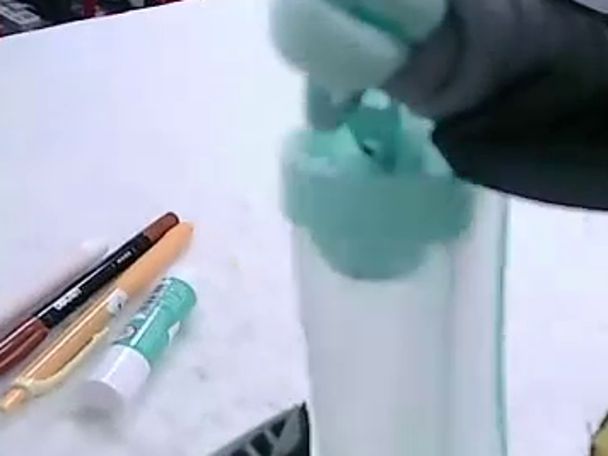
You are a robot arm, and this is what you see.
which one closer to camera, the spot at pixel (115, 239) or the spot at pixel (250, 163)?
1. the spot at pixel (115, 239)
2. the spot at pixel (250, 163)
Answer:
1. the spot at pixel (115, 239)
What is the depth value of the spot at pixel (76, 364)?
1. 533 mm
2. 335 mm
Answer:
2. 335 mm
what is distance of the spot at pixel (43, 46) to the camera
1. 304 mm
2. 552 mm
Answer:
2. 552 mm
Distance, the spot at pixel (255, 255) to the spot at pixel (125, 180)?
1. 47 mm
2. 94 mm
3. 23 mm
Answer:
2. 94 mm
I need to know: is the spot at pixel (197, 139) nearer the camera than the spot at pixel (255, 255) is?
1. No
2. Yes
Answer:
1. No
